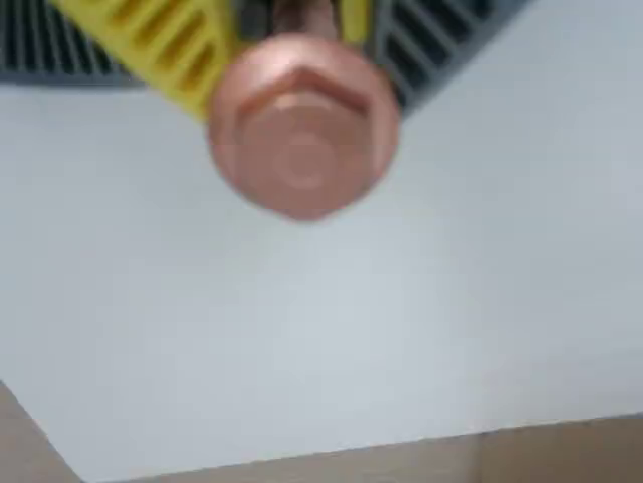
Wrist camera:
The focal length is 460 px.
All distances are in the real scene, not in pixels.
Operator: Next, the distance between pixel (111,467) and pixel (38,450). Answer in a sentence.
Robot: The vector from pixel (111,467) to pixel (38,450) has a length of 0.044 m.
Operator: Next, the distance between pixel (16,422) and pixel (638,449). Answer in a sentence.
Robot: The vector from pixel (16,422) to pixel (638,449) has a length of 0.399 m.
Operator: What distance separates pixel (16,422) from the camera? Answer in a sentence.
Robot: Relative to the camera, pixel (16,422) sits at a depth of 0.286 m.
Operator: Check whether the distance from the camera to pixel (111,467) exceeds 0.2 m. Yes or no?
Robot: Yes.
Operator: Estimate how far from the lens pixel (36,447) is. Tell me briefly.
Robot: The z-distance from the camera to pixel (36,447) is 0.278 m.
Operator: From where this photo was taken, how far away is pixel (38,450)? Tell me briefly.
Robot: Along the camera's viewing axis, pixel (38,450) is 0.277 m out.
